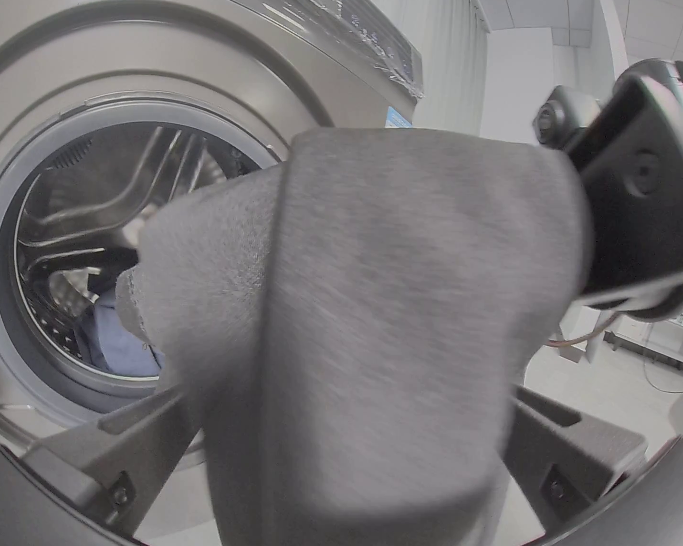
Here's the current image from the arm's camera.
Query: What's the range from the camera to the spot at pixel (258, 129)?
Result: roughly 18.9 centimeters
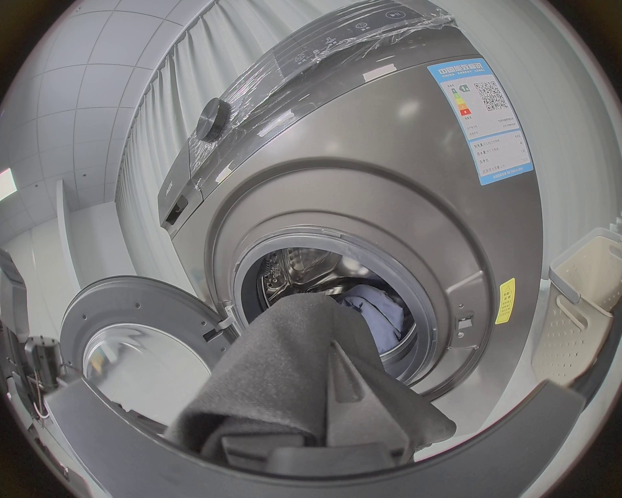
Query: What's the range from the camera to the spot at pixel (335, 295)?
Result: roughly 49.0 centimeters
